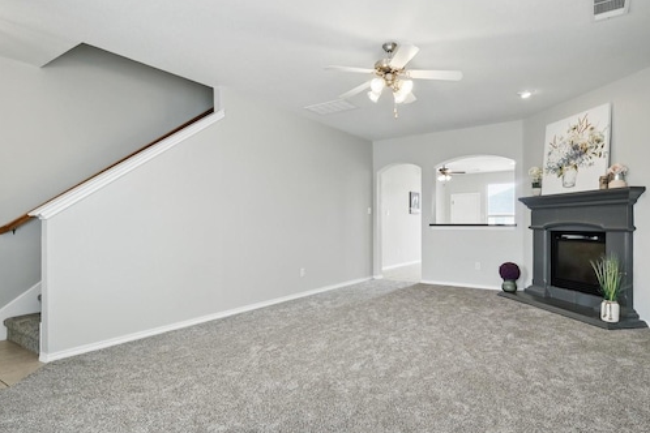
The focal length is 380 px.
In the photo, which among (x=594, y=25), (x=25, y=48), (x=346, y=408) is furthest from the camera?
(x=25, y=48)

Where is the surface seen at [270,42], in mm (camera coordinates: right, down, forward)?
(-444, -1461, 3210)

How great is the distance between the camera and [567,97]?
4424mm

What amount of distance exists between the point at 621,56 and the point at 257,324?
4.37 m

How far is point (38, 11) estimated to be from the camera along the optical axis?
9.40 feet

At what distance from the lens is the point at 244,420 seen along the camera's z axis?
202cm

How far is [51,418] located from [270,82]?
11.1 ft

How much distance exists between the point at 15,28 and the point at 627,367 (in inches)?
208

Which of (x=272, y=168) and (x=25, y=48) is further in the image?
(x=272, y=168)

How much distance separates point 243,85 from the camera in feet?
14.0

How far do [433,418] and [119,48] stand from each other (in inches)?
148

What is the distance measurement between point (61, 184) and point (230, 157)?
1683mm

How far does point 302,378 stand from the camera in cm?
254

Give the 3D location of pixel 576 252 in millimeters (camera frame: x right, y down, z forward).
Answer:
(3117, 445, 4434)

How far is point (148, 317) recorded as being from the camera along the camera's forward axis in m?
3.70

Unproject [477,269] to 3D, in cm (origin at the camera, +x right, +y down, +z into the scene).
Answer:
(246, 85, 586)

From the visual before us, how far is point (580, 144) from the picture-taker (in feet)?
14.1

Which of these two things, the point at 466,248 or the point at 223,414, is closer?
the point at 223,414

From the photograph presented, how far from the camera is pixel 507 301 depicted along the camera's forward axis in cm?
476

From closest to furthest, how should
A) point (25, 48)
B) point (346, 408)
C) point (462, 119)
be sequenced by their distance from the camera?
point (346, 408)
point (25, 48)
point (462, 119)

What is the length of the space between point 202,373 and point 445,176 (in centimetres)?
615

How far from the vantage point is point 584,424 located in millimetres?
1836

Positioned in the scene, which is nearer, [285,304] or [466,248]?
[285,304]
